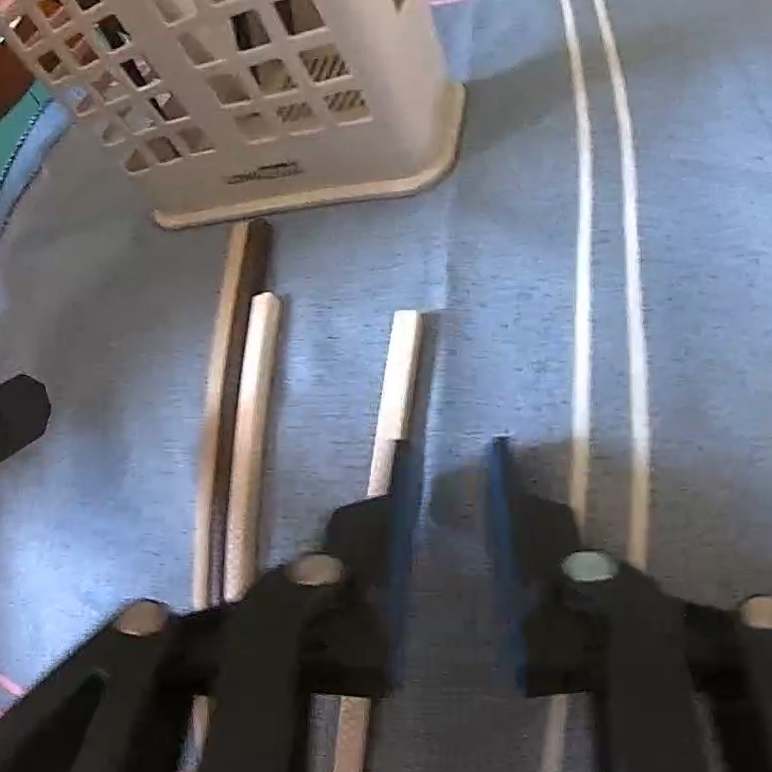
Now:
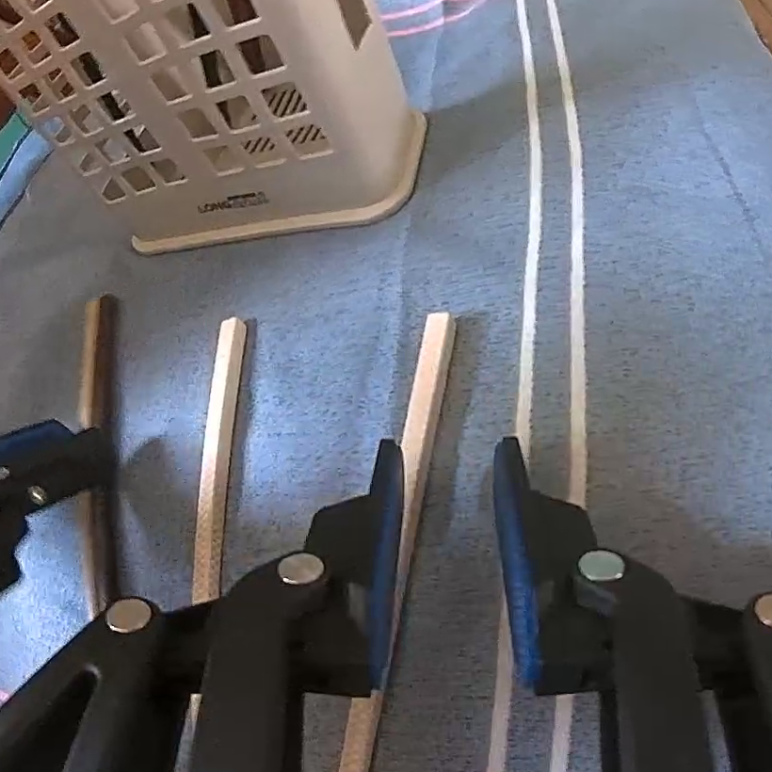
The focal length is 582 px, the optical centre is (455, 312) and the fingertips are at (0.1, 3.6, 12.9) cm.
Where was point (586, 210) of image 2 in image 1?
[639, 183]
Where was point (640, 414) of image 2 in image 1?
[705, 394]
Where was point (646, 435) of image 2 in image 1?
[711, 416]
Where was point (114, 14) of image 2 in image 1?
out of view
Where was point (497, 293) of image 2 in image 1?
[548, 267]
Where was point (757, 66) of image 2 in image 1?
out of view
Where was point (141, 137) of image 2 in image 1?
[166, 105]
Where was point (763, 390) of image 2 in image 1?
out of view
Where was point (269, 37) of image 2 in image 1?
out of view
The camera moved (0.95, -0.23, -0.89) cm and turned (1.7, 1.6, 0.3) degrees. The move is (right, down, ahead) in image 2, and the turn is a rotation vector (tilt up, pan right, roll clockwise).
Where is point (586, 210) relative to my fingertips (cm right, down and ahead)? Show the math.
In image 1: (639, 183)
Lens distortion: too large to triangulate
Depth by eye ≈ 17.7 cm
Right of the camera ≈ 4.1 cm
Down from the camera ≈ -3.2 cm
Offset = (right, down, depth) - fingertips = (4.1, -3.2, 17.7) - (0.1, 3.6, 12.9) = (4.0, -6.8, 4.8) cm
Between the fingers? no
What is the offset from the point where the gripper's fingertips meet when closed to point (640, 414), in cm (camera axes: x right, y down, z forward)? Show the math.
In image 1: (705, 394)
Lens distortion: too large to triangulate
Depth by eye ≈ 13.5 cm
Right of the camera ≈ 4.5 cm
Down from the camera ≈ 2.5 cm
Offset = (right, down, depth) - fingertips = (4.5, 2.5, 13.5) - (0.1, 3.6, 12.9) = (4.4, -1.1, 0.6) cm
Between the fingers? maybe
